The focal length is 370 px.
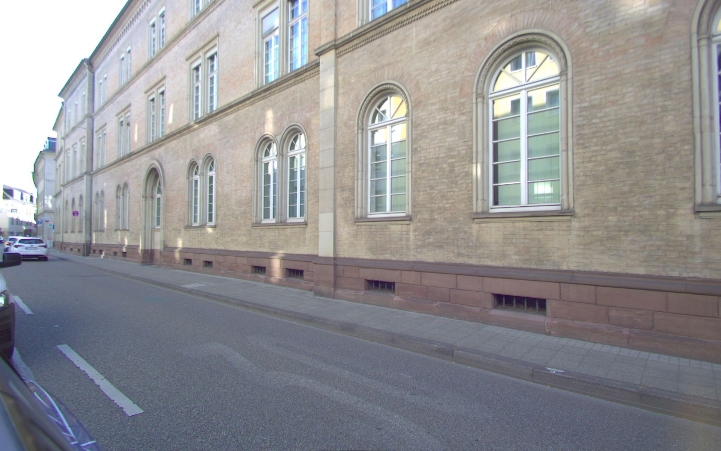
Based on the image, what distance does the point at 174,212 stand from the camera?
16.6 meters

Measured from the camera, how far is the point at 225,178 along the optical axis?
13.3 m

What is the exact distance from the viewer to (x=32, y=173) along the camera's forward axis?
224ft

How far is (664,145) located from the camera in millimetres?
4764

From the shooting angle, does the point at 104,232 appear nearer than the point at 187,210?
No

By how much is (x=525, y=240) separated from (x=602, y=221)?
1.06 m

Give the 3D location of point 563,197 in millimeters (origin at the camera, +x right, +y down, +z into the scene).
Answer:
(3163, -389, 5687)

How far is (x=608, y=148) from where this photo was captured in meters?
5.12

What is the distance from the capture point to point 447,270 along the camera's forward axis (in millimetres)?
6697

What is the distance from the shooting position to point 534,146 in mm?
6436

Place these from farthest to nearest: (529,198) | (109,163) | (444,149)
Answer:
(109,163)
(444,149)
(529,198)

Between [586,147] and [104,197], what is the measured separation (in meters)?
28.2

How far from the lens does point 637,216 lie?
16.2 feet

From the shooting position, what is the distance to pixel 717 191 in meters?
4.41

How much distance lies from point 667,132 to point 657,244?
137 centimetres

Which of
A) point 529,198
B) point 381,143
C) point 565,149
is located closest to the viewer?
point 565,149

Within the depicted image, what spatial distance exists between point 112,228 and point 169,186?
960cm

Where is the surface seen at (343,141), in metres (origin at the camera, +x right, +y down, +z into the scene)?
(-0.26, -1.90, 8.79)

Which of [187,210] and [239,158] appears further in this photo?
[187,210]

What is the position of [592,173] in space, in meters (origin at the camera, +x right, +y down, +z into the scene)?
(3.34, -0.70, 5.26)

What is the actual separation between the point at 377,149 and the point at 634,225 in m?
5.38

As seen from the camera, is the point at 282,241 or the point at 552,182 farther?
the point at 282,241

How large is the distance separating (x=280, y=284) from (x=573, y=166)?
7861mm
